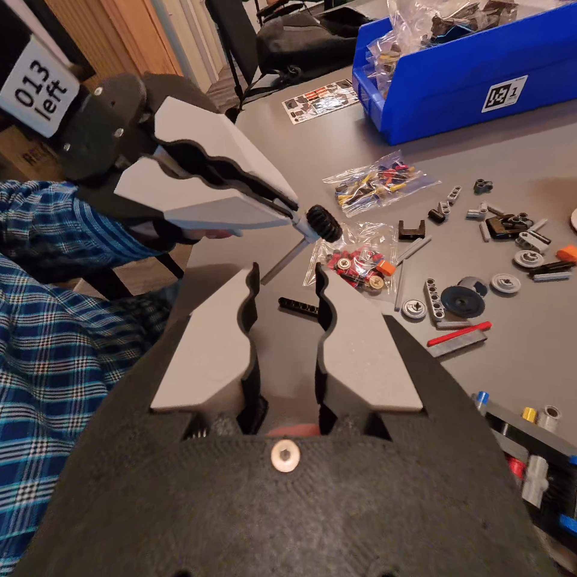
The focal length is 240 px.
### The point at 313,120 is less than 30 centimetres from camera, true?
Nope.

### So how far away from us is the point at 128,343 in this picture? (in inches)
In this image, the depth of the point at 128,343 is roughly 9.6 inches.

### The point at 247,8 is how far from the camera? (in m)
Looking through the camera, the point at 247,8 is about 4.351 metres away.

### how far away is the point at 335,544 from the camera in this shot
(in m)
From the lens, the point at 335,544 is about 0.039 metres away.

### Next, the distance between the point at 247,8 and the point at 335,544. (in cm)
The distance of the point at 247,8 from the point at 335,544 is about 669.8 centimetres.

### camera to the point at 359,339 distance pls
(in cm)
The camera is separated from the point at 359,339 by 8.3 centimetres.

